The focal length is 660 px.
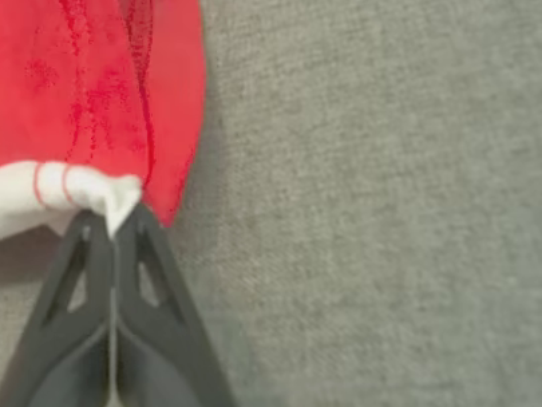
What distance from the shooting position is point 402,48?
0.464 ft

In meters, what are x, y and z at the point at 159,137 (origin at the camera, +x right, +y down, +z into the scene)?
(-0.022, -0.013, 0.131)

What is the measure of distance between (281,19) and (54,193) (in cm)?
7.4

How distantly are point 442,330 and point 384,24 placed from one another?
0.221ft

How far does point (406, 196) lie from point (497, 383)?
0.109 ft

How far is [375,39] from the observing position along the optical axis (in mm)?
145

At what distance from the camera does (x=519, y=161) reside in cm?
12.2

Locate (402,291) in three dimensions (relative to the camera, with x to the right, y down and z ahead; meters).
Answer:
(0.019, 0.014, 0.113)

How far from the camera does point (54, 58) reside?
14.3cm

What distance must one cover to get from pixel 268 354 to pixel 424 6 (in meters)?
0.081

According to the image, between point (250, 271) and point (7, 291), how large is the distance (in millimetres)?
50

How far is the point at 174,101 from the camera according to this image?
13.7cm

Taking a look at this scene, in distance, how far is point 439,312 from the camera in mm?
110

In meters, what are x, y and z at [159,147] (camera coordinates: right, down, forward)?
(-0.021, -0.011, 0.130)

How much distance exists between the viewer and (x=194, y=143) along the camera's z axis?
13.1 cm

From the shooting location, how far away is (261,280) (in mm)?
118

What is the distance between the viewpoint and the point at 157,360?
0.073 m
